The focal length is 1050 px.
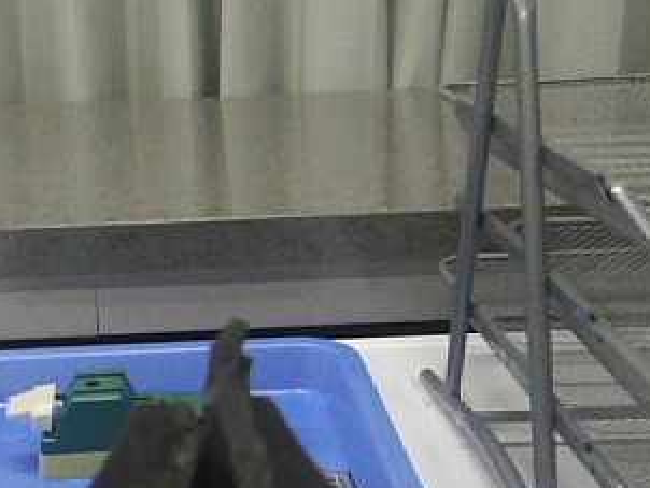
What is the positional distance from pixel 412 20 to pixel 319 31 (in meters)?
0.116

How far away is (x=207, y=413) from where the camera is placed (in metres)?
0.119

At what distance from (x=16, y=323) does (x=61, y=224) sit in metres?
0.083

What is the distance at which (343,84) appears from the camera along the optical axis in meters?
1.325

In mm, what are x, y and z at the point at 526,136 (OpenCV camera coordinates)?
(89, -48, 488)

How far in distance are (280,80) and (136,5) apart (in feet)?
0.668

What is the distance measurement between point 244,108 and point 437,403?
635 mm

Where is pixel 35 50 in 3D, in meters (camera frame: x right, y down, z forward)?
(-0.360, -0.242, 1.282)

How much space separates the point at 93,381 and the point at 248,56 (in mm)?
793

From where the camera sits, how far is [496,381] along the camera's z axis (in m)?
0.683

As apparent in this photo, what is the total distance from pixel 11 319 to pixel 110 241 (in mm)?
95

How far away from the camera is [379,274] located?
0.776m

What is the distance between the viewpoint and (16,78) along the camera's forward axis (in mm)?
1299

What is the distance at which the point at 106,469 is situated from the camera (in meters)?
0.103

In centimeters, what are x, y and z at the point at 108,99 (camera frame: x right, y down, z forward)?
(-27.0, -18.1, 130.0)

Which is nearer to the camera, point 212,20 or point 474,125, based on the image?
point 474,125

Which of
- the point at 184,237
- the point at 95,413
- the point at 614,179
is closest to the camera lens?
the point at 614,179

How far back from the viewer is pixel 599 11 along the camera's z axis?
1.359 meters

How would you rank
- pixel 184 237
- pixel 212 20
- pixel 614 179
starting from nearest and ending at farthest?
pixel 614 179, pixel 184 237, pixel 212 20

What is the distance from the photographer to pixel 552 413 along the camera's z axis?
0.488 m

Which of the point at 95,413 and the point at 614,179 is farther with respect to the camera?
the point at 95,413

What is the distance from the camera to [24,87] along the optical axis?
4.271 ft

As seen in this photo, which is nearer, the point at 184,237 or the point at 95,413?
the point at 95,413
